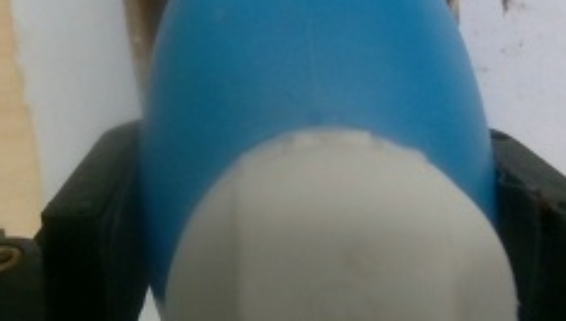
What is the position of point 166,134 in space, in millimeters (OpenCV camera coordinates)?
(-17, -4, 77)

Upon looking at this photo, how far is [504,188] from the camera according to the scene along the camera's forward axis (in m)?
0.09

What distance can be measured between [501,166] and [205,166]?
0.162 ft

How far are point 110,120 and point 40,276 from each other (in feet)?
0.93

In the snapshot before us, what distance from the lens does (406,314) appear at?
0.05 meters

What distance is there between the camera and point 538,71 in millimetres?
315

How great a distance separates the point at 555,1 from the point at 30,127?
34.2 centimetres

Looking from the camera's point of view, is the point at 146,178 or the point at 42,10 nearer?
the point at 146,178

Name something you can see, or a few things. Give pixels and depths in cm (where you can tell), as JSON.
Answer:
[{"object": "bottle", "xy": [307, 62]}, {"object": "white cap", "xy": [336, 280], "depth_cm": 5.5}]

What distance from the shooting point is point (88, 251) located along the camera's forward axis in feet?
0.23

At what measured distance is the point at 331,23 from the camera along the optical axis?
74 millimetres

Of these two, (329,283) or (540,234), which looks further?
(540,234)

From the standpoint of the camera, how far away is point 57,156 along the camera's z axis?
34.5cm

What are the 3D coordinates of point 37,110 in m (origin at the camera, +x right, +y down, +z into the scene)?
(-0.163, -0.033, 0.339)

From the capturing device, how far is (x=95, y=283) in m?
0.07

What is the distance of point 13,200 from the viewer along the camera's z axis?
14.51 inches

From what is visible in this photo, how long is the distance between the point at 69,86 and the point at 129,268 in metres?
0.29
